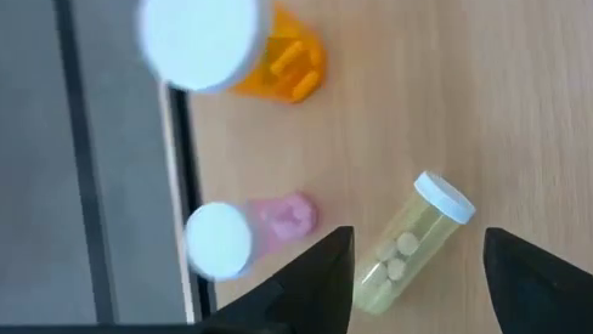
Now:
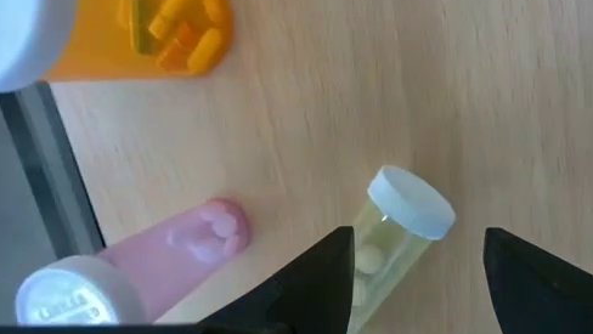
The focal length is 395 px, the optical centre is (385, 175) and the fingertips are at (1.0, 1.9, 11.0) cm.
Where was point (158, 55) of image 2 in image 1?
[274, 85]
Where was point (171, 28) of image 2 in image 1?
[285, 69]
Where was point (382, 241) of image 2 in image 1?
[417, 227]
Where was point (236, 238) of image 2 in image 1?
[308, 221]
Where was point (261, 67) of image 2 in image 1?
[342, 99]
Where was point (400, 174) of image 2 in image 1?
[436, 177]
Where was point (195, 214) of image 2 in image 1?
[281, 200]
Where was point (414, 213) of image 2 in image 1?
[447, 201]
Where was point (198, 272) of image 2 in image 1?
[275, 244]
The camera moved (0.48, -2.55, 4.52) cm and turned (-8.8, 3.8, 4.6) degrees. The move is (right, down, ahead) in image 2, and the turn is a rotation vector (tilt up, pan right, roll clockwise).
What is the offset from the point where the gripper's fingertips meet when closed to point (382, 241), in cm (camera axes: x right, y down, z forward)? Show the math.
Match in image 1: (417, 227)
Lens distortion: small
Without the rotation = (417, 227) rotated by (8.8, -3.8, -4.6) degrees = (392, 164)
Disparity in y = 164 - 241 = -77 px
Pixels from centre = 164 - 175 = -11 px
Depth = (focal length · move down - pixels from centre · move ahead) / disparity = (395 · (-2.55) - (-11) · 4.52) / (-77) = (-1007.25 - (-49.72)) / (-77) = -957.53 / (-77) = 12.4 cm
Right of the camera = (x - centre x) · depth / focal length = (382 - 385) · 12.4 / 395 = -0.1 cm
Down from the camera = (y - centre y) · depth / focal length = (241 - 175) · 12.4 / 395 = 2.1 cm
Offset = (right, down, depth) - fingertips = (-0.1, 2.1, 12.4) - (1.0, 1.9, 11.0) = (-1.1, 0.2, 1.4) cm
Between the fingers? maybe
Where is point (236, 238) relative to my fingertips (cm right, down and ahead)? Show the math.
Match in image 1: (308, 221)
Lens distortion: small
Without the rotation = (308, 221) rotated by (8.8, -3.8, -4.6) degrees = (283, 168)
Disparity in y = 168 - 238 = -70 px
Pixels from centre = 168 - 175 = -7 px
Depth = (focal length · move down - pixels from centre · move ahead) / disparity = (395 · (-2.55) - (-7) · 4.52) / (-70) = (-1007.25 - (-31.64)) / (-70) = -975.61 / (-70) = 13.9 cm
Right of the camera = (x - centre x) · depth / focal length = (236 - 385) · 13.9 / 395 = -5.2 cm
Down from the camera = (y - centre y) · depth / focal length = (238 - 175) · 13.9 / 395 = 2.2 cm
Offset = (right, down, depth) - fingertips = (-5.2, 2.2, 13.9) - (1.0, 1.9, 11.0) = (-6.2, 0.3, 2.9) cm
Between the fingers? no
